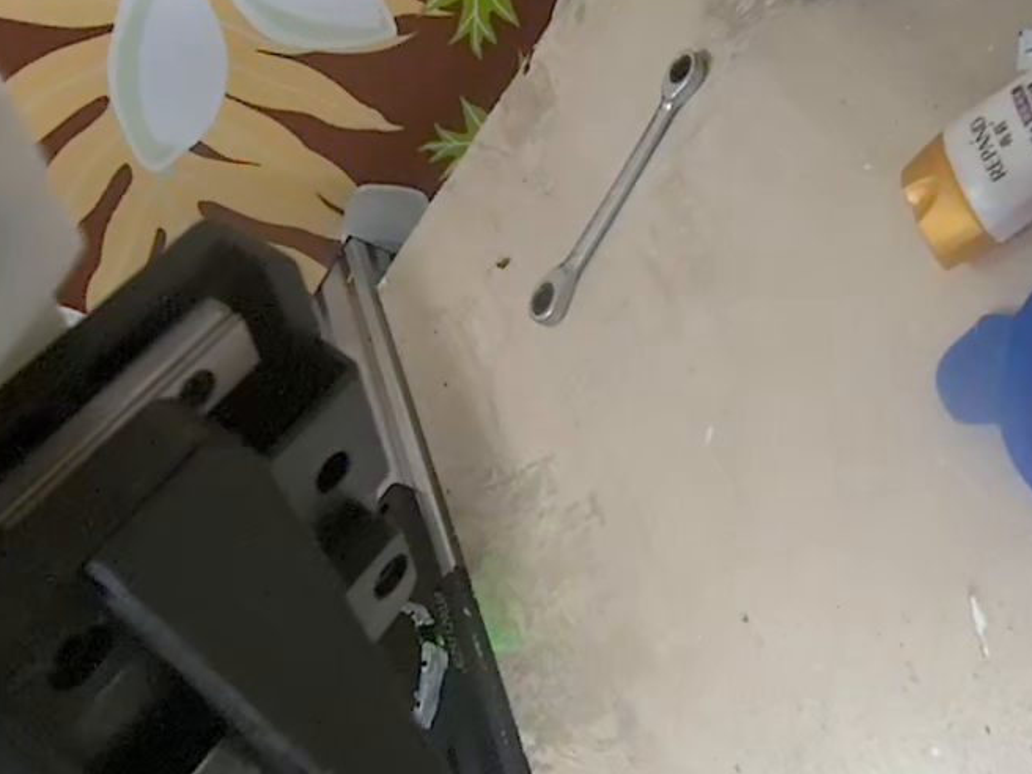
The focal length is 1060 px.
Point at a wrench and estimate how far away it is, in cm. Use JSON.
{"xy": [692, 65], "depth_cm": 48.4}
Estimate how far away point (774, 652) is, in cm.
36.6
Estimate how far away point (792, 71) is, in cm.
44.2
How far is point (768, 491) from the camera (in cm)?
38.8
